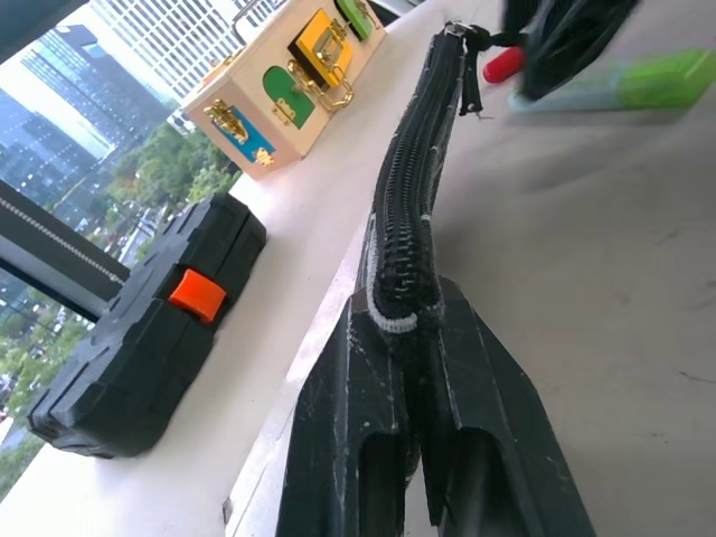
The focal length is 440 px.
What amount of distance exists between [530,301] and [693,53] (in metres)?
0.127

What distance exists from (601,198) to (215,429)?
227mm

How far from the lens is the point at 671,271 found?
14.3cm

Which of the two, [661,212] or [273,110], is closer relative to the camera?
[661,212]

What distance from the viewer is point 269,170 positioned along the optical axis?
50.1 centimetres

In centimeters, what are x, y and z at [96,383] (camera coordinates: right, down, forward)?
(-15.6, 6.5, 26.1)

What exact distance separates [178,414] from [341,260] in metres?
0.145

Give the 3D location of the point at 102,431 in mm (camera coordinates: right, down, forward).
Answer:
(-150, 92, 256)

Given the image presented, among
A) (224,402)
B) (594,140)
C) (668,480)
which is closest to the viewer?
(668,480)

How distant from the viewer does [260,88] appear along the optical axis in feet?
1.436

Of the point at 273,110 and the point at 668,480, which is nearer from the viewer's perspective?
the point at 668,480

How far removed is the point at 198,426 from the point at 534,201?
223 millimetres

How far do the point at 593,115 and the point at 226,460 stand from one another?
0.829ft

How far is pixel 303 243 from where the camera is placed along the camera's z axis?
33.8 centimetres

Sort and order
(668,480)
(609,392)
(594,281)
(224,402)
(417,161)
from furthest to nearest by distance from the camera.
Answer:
(224,402)
(594,281)
(609,392)
(668,480)
(417,161)

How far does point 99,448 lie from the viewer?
0.262 m

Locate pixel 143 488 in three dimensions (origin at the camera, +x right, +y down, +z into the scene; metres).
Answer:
(-0.127, 0.126, 0.258)

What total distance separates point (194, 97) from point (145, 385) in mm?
307

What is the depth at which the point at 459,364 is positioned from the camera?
0.065 meters

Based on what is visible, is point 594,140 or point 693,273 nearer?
point 693,273

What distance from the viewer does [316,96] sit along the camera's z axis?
1.594 feet

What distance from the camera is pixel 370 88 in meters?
0.479

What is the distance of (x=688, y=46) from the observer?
20.7 cm
